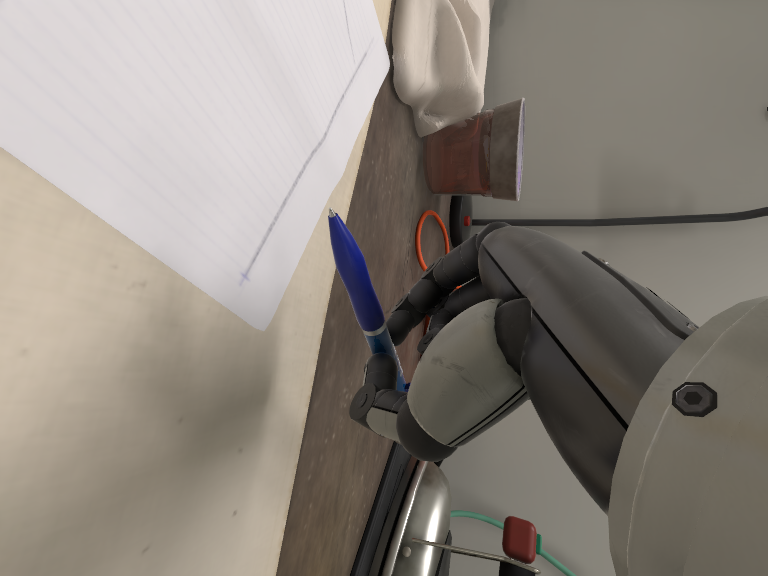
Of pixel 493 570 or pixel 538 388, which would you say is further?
pixel 493 570

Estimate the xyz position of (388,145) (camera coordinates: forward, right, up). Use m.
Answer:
(0.297, 0.004, 0.125)

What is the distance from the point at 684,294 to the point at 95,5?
0.64 m

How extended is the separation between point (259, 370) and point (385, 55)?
10.19 inches

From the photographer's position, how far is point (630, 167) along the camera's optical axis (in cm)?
54.5

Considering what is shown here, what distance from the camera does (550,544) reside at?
46.7cm

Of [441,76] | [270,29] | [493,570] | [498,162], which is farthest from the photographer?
[493,570]

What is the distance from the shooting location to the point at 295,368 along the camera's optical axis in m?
0.20

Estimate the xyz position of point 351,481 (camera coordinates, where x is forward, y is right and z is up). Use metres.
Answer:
(0.277, -0.027, -0.159)

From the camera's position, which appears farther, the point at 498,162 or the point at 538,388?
the point at 498,162

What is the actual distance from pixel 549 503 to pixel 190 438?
0.52 meters

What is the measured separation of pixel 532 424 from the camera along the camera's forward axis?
50.9 centimetres

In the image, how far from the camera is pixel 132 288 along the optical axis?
112mm

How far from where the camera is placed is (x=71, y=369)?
3.89 inches

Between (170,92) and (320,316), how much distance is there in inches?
5.27

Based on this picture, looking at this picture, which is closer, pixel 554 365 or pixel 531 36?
pixel 554 365

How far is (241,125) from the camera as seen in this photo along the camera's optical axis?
0.15 metres

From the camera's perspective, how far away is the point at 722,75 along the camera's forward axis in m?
0.53

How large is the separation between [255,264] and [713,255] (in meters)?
0.61

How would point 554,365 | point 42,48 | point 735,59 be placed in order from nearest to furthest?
point 554,365
point 42,48
point 735,59

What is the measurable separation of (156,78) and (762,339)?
16.0 centimetres

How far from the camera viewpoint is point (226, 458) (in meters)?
0.15

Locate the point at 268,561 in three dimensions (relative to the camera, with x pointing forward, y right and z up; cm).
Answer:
(18.5, -6.3, -15.0)
